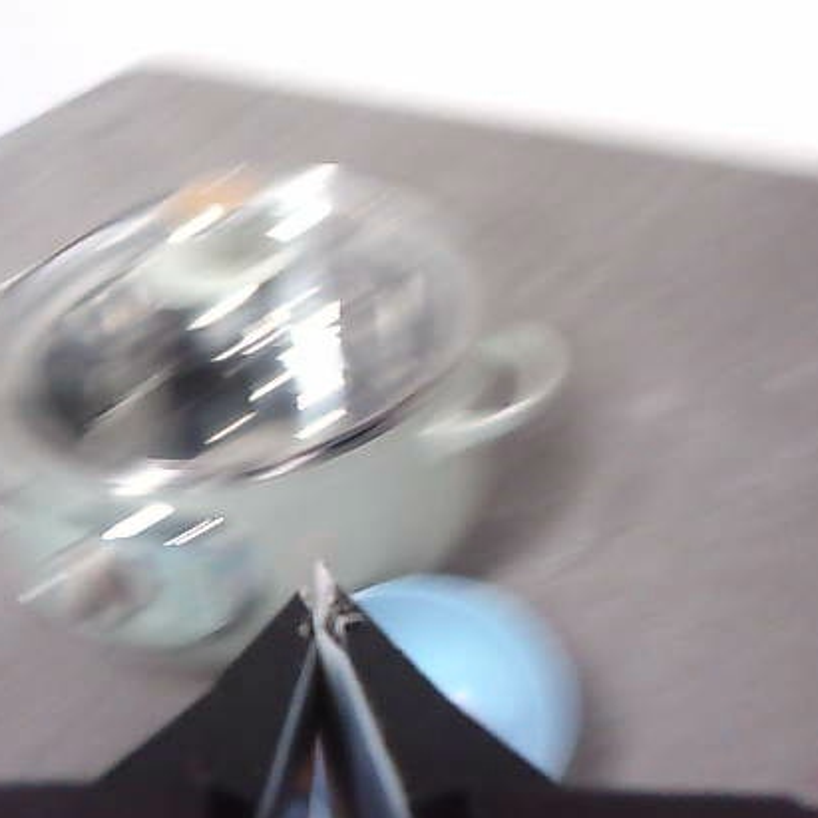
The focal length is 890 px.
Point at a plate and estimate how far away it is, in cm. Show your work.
Location: (476, 669)
Opposite edges: (411, 576), (576, 741)
Size in pixels = sqrt((576 - 411)^2 + (741 - 576)^2) = 233 px
Physical size ≈ 10.3 cm
Depth = focal length * physical size / size in pixels = 890 * 10.3 / 233 = 39.3 cm
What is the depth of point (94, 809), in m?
0.056
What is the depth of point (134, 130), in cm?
93.7
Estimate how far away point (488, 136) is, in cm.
83.3
